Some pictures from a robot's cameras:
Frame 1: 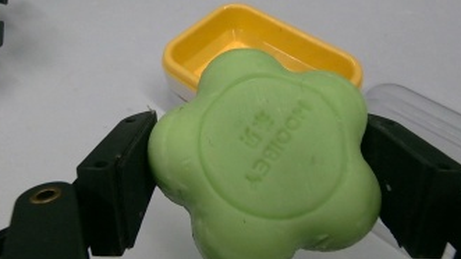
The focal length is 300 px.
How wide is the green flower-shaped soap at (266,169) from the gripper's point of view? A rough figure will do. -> 57 mm.
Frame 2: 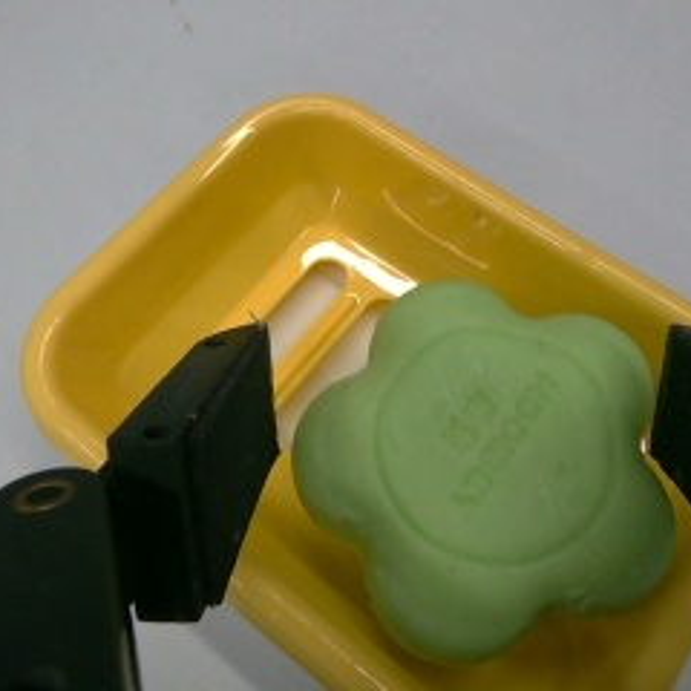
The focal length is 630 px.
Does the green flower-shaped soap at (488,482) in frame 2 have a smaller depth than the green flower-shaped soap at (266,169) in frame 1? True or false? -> False.
